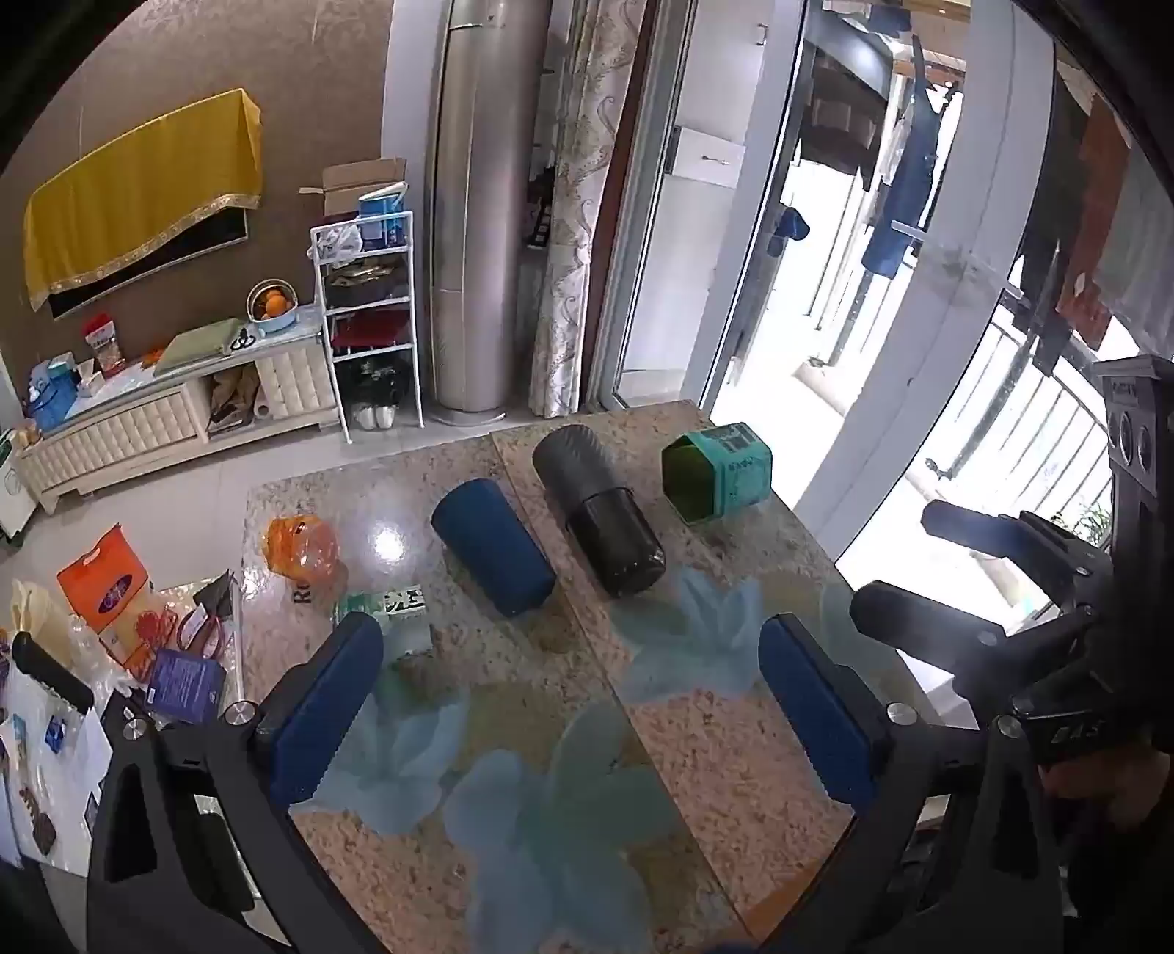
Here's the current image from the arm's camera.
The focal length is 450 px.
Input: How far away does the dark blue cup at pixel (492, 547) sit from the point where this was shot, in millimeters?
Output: Roughly 382 millimeters
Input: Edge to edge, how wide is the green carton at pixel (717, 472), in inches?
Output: Roughly 3.7 inches
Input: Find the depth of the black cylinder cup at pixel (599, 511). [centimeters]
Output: Roughly 42.0 centimeters
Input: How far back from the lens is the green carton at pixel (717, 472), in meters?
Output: Roughly 0.442 meters
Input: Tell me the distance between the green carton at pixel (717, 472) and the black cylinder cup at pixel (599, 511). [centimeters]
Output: Roughly 13.0 centimeters
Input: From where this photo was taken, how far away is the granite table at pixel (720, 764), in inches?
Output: Roughly 12.7 inches
